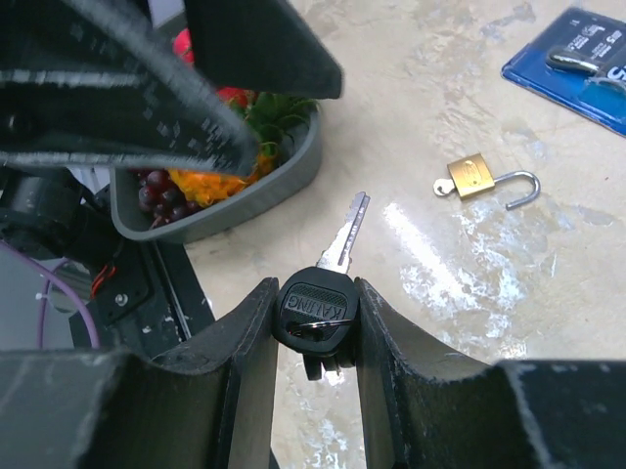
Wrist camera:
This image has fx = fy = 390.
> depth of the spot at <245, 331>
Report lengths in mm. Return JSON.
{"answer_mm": 90}
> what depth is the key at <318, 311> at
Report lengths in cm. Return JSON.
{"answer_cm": 11.1}
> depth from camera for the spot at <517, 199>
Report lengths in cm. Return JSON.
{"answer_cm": 33.3}
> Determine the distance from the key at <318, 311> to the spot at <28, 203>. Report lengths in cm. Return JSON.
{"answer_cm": 36.5}
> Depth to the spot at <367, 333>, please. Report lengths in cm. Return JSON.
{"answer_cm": 9.1}
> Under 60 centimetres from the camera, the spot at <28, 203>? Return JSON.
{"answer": true}
